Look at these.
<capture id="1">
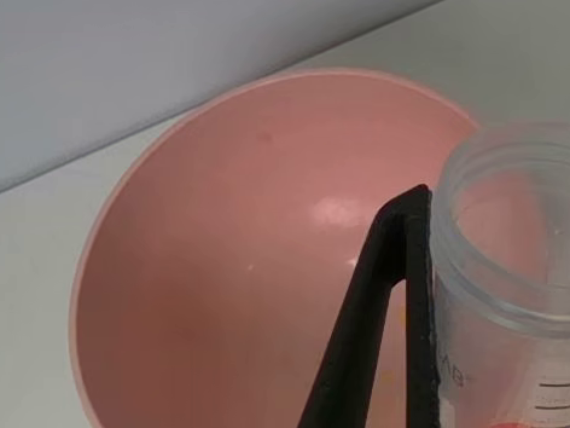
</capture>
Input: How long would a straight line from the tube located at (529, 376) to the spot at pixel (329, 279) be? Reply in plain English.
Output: About 20.7 cm, straight-line.
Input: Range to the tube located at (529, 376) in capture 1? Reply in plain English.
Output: Its depth is about 9.7 cm.
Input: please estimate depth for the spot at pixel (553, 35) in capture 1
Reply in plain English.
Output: 33.4 cm.
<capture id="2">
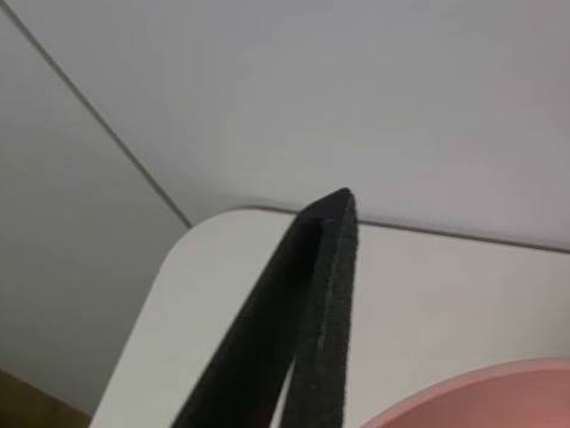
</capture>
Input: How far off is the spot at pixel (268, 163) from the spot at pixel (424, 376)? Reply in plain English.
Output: approx 8.9 cm
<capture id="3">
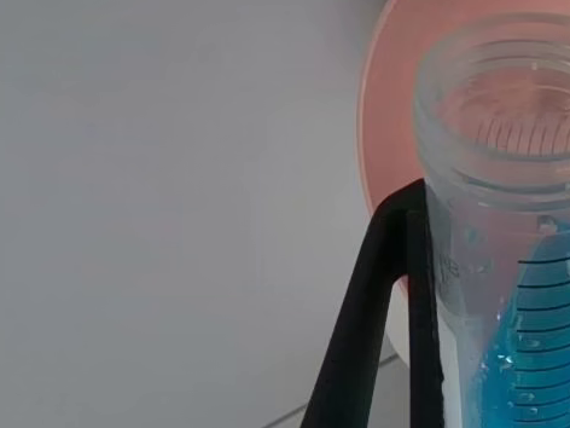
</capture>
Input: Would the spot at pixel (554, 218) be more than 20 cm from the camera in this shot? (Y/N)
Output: N
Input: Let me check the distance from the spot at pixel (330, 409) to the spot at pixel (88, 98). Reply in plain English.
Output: Just about 21.4 cm.
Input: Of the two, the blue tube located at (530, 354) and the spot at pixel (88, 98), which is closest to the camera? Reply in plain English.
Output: Pretty sure it's the blue tube located at (530, 354).
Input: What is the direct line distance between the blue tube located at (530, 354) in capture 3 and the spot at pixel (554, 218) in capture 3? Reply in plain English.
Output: Somewhere around 2.6 cm.
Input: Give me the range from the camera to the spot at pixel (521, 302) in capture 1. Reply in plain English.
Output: Depth: 9.1 cm.
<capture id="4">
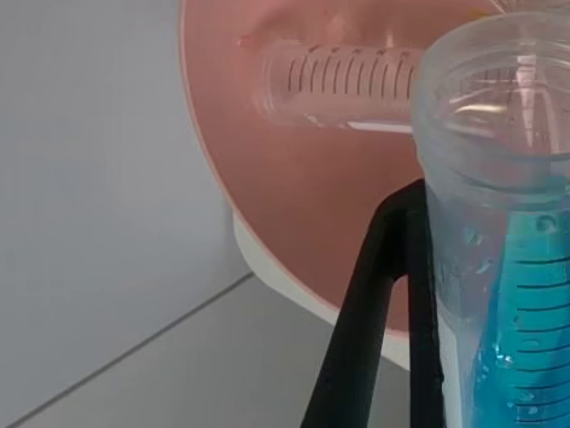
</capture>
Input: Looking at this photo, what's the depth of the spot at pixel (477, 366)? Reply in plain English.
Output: The camera is 12.0 cm from the spot at pixel (477, 366).
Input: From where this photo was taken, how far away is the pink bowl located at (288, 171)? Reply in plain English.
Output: Depth: 30.8 cm.
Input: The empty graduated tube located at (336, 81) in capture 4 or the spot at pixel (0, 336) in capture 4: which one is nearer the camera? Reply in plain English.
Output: the empty graduated tube located at (336, 81) in capture 4
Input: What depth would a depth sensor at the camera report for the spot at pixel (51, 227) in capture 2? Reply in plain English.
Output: Maybe 40.9 cm.
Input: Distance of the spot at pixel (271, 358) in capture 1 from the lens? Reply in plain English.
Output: Estimated at 30.3 cm.
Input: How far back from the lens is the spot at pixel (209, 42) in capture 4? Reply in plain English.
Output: I'd say 28.6 cm.
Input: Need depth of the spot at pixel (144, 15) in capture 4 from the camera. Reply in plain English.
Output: 34.9 cm or so.
